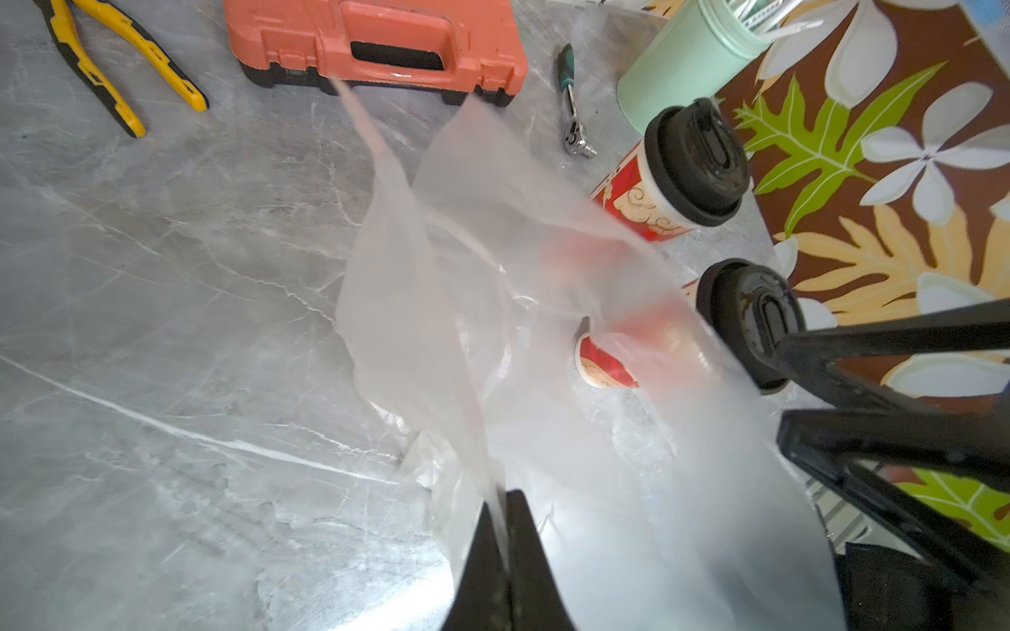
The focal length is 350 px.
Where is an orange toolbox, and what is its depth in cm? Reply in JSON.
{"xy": [447, 47], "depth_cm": 35.1}
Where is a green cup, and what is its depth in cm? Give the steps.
Pixel: (703, 47)
Opposite edges: (657, 34), (711, 96)
Apparent span = √((711 − 657)² + (96 − 34)²) = 82 px
True span ≈ 9.9 cm
Distance from the camera = focal length × true span ÷ apparent span = 350 × 9.9 ÷ 82 = 42.3 cm
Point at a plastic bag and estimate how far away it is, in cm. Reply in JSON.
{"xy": [657, 529], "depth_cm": 36.5}
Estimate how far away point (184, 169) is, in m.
0.278
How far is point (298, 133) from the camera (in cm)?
32.0
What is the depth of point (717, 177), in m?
0.242
